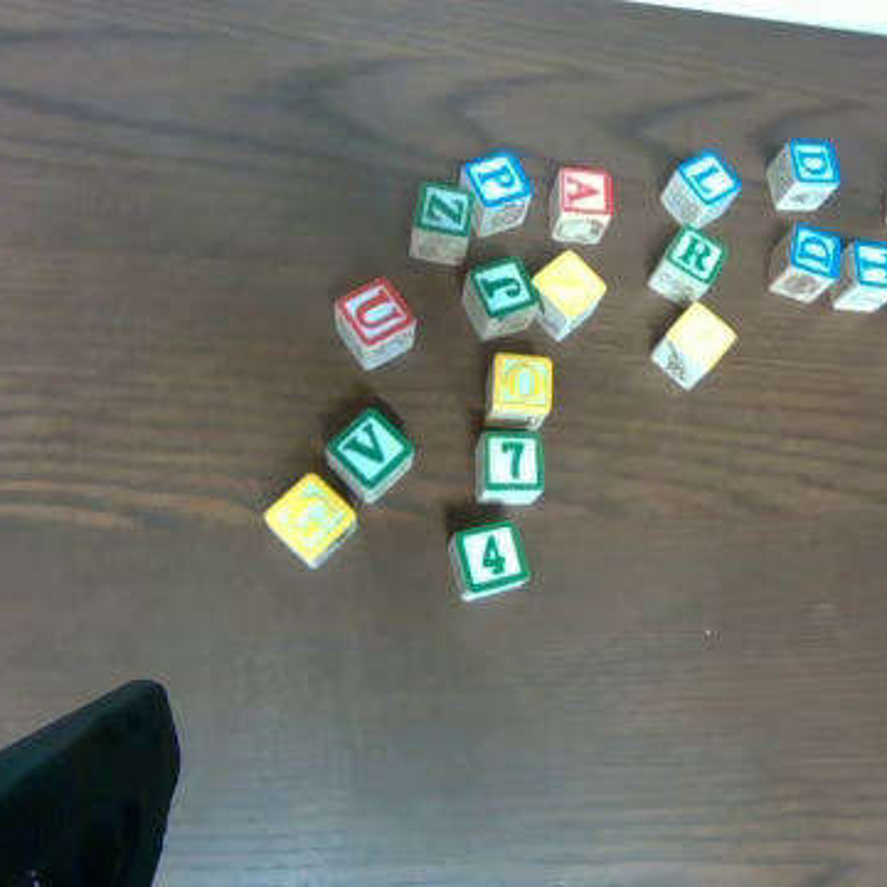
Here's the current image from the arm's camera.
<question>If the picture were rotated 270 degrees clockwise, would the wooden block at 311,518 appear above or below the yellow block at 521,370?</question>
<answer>below</answer>
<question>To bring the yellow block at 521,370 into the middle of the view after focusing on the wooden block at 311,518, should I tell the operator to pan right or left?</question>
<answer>right</answer>
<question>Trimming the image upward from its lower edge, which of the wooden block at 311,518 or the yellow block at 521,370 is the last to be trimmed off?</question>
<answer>the yellow block</answer>
